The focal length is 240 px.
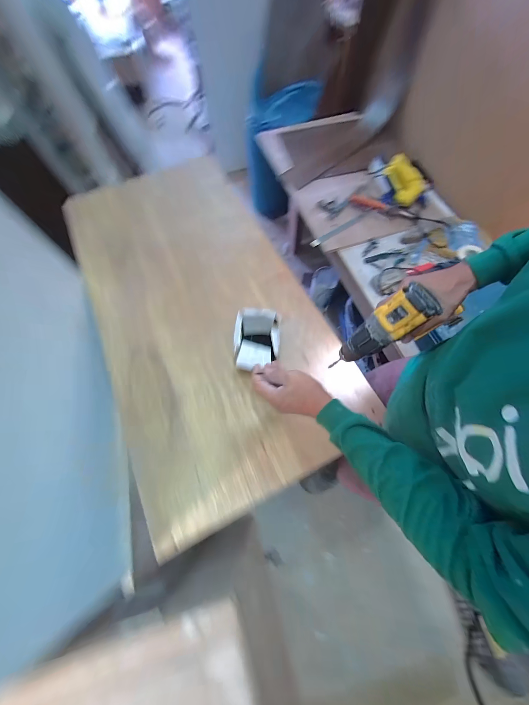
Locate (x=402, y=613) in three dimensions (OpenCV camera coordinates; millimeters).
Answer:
(591, 1114, 1025)

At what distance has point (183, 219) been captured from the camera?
84.0 centimetres

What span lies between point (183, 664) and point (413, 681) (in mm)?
1170

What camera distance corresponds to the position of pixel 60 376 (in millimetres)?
842

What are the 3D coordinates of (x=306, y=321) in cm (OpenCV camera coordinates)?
(11.8, -8.8, 68.1)

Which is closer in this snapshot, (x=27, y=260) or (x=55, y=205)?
(x=27, y=260)

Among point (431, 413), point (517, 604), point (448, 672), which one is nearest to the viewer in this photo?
point (517, 604)

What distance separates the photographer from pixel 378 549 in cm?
110.2

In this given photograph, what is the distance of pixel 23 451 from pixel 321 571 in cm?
127.3

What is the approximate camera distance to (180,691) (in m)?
0.415

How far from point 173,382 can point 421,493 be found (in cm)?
56.8

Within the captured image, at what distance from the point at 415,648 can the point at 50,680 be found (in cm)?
129.5

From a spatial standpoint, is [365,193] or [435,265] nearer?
[435,265]

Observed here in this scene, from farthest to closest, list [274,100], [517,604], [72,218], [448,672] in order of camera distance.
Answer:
[274,100] → [448,672] → [72,218] → [517,604]

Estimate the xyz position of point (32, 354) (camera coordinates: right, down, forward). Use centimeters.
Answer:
(-76.2, 0.6, 78.8)

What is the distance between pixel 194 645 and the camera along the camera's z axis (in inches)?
17.48

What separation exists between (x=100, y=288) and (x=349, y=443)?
82.7 cm

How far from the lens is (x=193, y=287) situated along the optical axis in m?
0.788

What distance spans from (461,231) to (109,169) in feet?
5.822

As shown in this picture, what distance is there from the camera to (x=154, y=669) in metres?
0.421

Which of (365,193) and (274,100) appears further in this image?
(274,100)

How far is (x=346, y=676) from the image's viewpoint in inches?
37.79

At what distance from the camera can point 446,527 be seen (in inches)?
10.18
